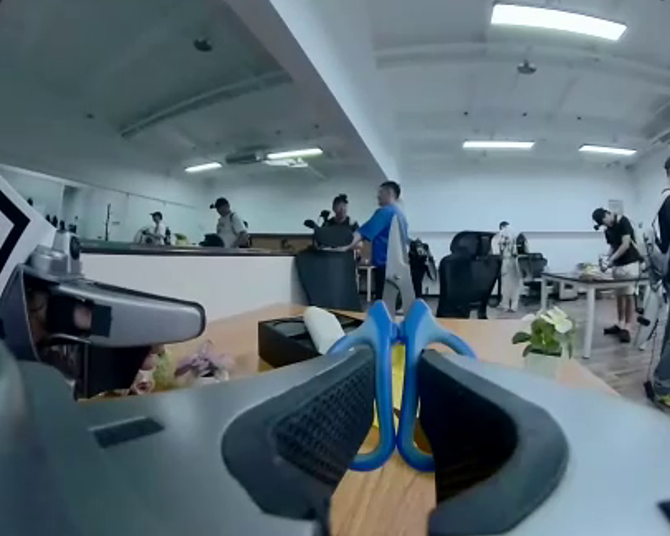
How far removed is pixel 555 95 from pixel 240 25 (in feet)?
14.535

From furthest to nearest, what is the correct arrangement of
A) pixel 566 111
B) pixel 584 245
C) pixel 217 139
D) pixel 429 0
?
pixel 217 139 > pixel 584 245 > pixel 566 111 > pixel 429 0

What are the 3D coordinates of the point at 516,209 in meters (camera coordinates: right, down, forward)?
(3.618, -1.117, 4.056)

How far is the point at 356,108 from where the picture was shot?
2.116 meters

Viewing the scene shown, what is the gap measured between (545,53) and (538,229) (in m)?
3.341

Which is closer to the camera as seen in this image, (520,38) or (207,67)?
(520,38)

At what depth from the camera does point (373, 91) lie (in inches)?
103.13

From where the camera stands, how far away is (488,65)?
7.070 feet

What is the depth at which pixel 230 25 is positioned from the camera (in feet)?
6.904

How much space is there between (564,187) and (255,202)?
686.2 cm

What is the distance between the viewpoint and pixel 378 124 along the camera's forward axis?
9.678 ft

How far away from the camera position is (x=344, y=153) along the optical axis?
16.688ft

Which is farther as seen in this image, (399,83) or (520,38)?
(399,83)

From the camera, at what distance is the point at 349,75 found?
1.877 meters

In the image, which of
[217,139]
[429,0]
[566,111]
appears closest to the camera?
[429,0]

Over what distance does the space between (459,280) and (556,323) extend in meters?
1.128

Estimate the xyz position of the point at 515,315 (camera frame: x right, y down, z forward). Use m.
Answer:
(2.716, 0.827, 3.229)

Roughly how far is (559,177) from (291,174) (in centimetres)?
589.7

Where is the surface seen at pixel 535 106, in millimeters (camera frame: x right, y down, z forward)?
(3113, -2569, 2645)

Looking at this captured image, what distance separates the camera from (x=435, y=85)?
2.819m

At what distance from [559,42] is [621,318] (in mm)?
3463

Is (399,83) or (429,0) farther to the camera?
(399,83)

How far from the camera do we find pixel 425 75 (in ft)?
8.714
